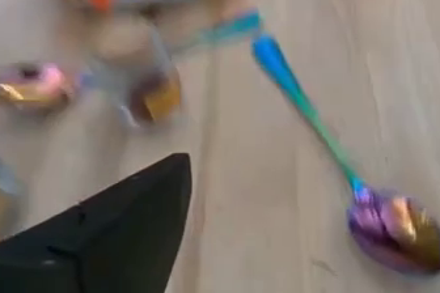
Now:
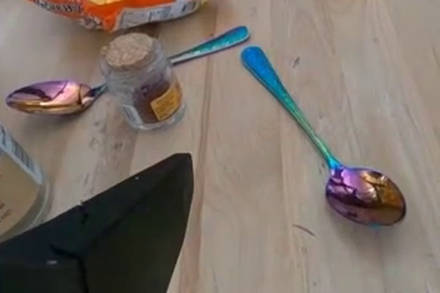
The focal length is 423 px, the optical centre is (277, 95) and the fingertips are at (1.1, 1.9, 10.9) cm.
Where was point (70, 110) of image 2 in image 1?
[52, 104]
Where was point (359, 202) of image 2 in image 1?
[391, 239]
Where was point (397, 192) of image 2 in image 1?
[438, 233]
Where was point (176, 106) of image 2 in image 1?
[174, 106]
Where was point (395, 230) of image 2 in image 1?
[435, 282]
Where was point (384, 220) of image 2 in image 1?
[421, 267]
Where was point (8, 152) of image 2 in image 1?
out of view
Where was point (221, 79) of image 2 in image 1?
[229, 74]
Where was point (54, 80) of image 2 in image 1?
[35, 67]
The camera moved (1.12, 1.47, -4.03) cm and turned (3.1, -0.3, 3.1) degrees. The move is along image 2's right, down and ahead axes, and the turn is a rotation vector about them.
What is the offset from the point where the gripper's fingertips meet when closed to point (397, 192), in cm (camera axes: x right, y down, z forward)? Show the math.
Match in image 1: (438, 233)
Lens distortion: small
With the camera's turn undone = (438, 233) rotated by (-3.1, 0.3, -3.1) degrees = (452, 250)
Parallax in y = 250 - 192 = 58 px
Pixels from centre = 250 - 95 = 155 px
Depth = (focal length · move down - pixels from centre · move ahead) / parallax = (423 · 1.47 - 155 · (-4.03)) / 58 = (621.81 - (-624.65)) / 58 = 1246.46 / 58 = 21.5 cm
Right of the camera = (x - centre x) · depth / focal length = (397 - 277) · 21.5 / 423 = 6.1 cm
Down from the camera = (y - centre y) · depth / focal length = (192 - 95) · 21.5 / 423 = 4.9 cm
From the fingertips = (right, down, depth) - fingertips = (6.1, 4.9, 21.5) - (1.1, 1.9, 10.9) = (5.0, 3.0, 10.6) cm
Between the fingers? no
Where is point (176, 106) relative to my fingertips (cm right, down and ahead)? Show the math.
Match in image 1: (174, 106)
Lens distortion: small
With the camera's turn undone = (174, 106) rotated by (-3.1, 0.3, -3.1) degrees = (177, 134)
Parallax in y = 134 - 106 = 28 px
Pixels from centre = 134 - 95 = 39 px
Depth = (focal length · move down - pixels from centre · move ahead) / parallax = (423 · 1.47 - 39 · (-4.03)) / 28 = (621.81 - (-157.17)) / 28 = 778.98 / 28 = 27.8 cm
Right of the camera = (x - centre x) · depth / focal length = (176 - 277) · 27.8 / 423 = -6.6 cm
Down from the camera = (y - centre y) · depth / focal length = (106 - 95) · 27.8 / 423 = 0.7 cm
From the fingertips = (right, down, depth) - fingertips = (-6.6, 0.7, 27.8) - (1.1, 1.9, 10.9) = (-7.7, -1.2, 16.9) cm
Between the fingers? no
